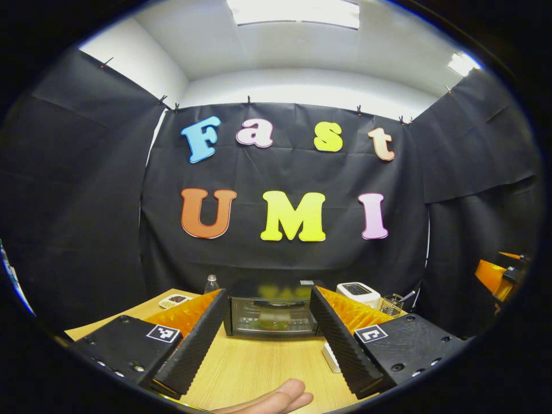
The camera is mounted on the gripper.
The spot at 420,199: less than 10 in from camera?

No.

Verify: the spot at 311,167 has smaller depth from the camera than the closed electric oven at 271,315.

No.

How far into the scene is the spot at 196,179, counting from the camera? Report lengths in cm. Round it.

About 93 cm.

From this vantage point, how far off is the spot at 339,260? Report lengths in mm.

About 835 mm.

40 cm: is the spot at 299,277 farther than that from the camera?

Yes.

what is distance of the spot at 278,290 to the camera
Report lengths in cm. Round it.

About 49 cm.

